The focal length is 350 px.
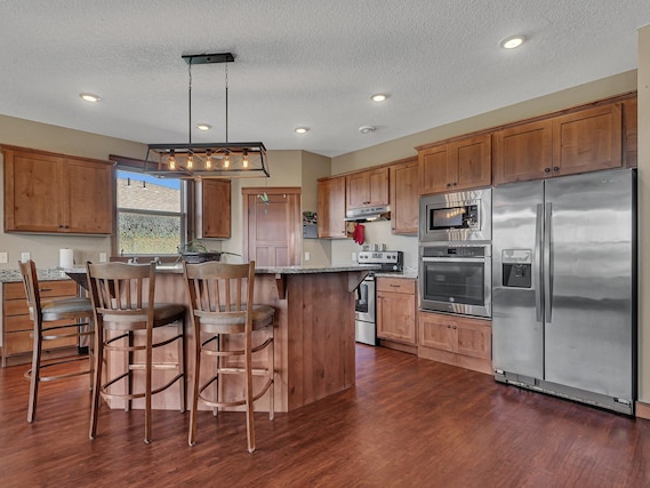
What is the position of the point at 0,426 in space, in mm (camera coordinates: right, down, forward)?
(-2180, 1228, 2299)

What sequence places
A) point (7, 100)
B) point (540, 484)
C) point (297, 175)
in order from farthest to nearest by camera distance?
point (297, 175) > point (7, 100) > point (540, 484)

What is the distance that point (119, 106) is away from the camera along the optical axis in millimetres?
3770

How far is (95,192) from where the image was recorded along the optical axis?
4351mm

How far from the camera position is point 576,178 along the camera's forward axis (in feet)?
9.34

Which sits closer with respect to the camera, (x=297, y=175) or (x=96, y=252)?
(x=96, y=252)

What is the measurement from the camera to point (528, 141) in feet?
10.8

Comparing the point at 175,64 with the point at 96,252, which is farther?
the point at 96,252

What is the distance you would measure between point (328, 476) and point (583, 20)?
330 centimetres

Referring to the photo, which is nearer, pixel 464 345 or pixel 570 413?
pixel 570 413

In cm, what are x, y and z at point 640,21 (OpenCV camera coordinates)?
(217, -154, 252)

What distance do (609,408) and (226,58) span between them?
396 cm

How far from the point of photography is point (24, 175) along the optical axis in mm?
3810

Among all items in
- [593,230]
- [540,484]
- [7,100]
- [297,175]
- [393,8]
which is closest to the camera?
[540,484]

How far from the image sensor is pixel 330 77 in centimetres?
325

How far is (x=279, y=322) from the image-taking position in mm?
2586

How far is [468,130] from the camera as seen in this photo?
4.23 m

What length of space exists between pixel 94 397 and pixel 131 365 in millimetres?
374

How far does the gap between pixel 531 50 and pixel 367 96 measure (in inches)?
57.4

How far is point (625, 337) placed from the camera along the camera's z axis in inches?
103

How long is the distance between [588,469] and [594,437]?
17.8 inches

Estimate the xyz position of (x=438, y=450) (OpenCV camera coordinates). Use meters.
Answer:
(0.67, 1.22, 2.12)

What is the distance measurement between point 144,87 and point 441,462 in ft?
12.7
